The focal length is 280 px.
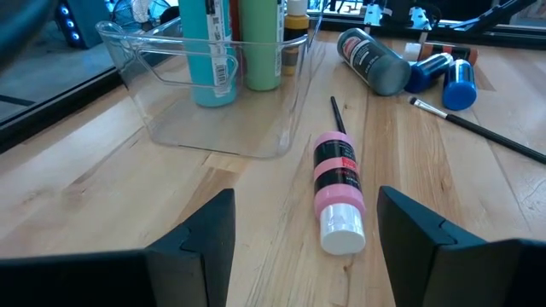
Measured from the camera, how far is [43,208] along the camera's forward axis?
211 mm

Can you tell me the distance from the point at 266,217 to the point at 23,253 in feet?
0.536

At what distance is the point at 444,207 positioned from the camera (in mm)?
211

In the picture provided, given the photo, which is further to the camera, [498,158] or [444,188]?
[498,158]

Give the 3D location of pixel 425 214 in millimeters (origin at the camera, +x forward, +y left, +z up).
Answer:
(80, -44, -17)

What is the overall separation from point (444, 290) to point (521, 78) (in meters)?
0.485

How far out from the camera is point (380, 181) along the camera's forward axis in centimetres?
23.4

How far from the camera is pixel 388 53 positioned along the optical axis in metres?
0.343

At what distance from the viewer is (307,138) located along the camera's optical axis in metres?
0.282

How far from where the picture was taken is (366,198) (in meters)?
0.219

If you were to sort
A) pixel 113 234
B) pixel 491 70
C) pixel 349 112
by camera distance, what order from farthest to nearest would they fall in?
pixel 491 70, pixel 349 112, pixel 113 234

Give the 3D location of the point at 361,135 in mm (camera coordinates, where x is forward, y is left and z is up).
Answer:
(287, -90, 22)

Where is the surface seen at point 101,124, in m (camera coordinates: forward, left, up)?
(0.306, 0.194, 0.036)

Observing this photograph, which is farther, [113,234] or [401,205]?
[113,234]

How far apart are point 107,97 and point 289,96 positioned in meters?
0.264

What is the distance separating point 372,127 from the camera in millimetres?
299

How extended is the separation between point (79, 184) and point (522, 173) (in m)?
0.384

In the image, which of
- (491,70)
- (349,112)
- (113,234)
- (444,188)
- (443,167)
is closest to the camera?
(113,234)

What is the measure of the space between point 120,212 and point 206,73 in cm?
12.4

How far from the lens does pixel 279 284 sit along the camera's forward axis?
0.544 feet

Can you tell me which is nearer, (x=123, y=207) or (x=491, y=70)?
(x=123, y=207)

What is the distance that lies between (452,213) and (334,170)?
97 millimetres

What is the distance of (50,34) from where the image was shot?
3322 millimetres
